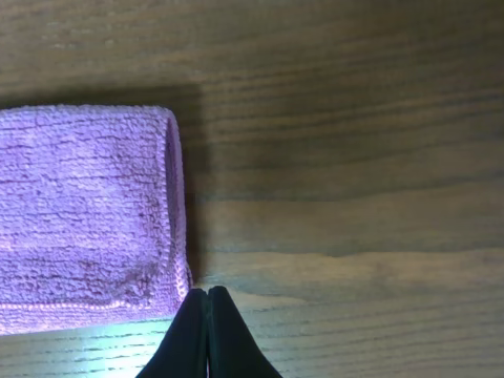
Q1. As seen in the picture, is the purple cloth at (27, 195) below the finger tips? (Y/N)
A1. N.

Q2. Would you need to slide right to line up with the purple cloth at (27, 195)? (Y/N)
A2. N

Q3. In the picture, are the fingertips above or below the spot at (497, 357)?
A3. The fingertips appear above the spot at (497, 357) in the picture.

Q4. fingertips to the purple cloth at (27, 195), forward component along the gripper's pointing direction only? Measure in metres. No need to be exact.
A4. Still 0.06 m.

